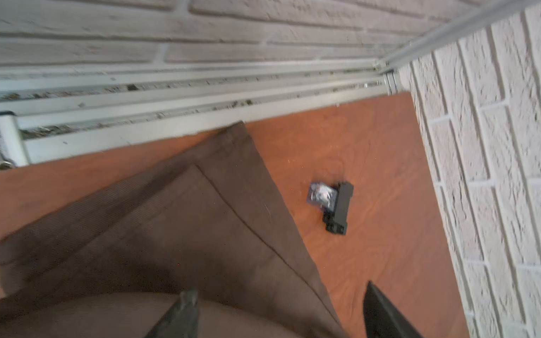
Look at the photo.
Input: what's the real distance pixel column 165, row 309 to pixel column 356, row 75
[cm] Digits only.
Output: 46.1
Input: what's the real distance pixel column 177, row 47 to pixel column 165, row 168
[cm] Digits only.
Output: 11.5
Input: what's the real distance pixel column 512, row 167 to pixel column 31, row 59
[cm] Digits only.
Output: 71.7
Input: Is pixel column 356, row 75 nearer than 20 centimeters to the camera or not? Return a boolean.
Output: false
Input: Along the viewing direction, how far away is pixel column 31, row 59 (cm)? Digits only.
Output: 19.4
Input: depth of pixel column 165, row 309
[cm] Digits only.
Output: 16.0
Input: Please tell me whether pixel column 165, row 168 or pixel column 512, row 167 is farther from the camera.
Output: pixel column 512, row 167
